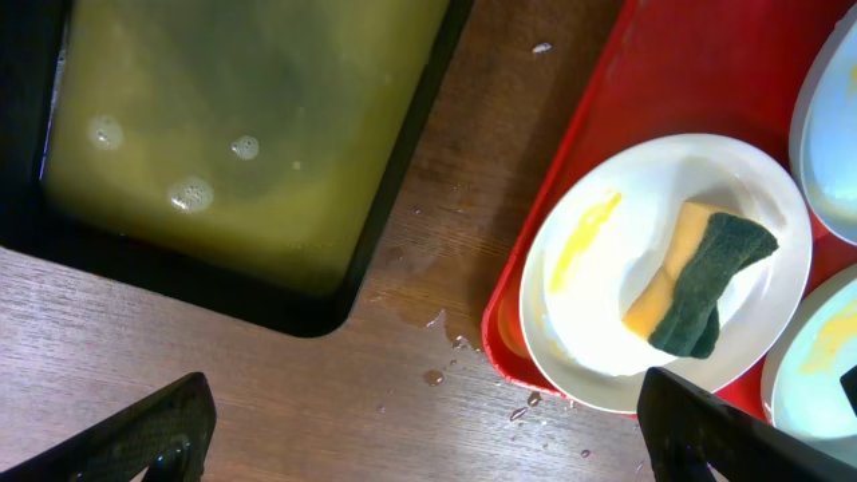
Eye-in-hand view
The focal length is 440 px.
Input: which way from the plate at pixel column 703, row 168 is the gripper in the image, left or right?
Output: left
Input: Gripper should avoid the red tray at pixel column 706, row 60. Up or down in the image?
Output: down
Input: Must the gripper travel right to line up horizontally with the red tray at pixel column 706, row 60, which stays where it is? True or false?
Output: true
Input: To be placed on the plate at pixel column 703, row 168, does the red tray at pixel column 706, row 60 have to go down or up in the frame?
Output: down
